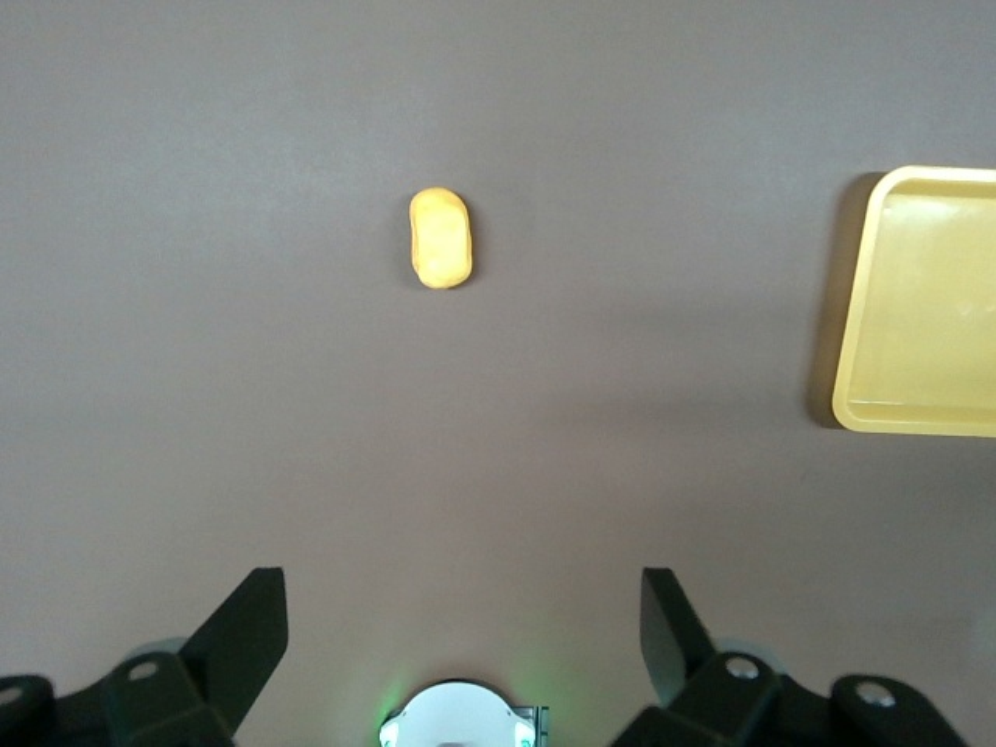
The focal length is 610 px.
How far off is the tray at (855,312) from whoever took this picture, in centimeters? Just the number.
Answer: 59.8
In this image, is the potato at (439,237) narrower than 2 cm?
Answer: Nope
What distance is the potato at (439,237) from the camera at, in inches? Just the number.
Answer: 21.1
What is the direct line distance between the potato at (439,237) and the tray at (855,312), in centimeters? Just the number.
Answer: 41.6
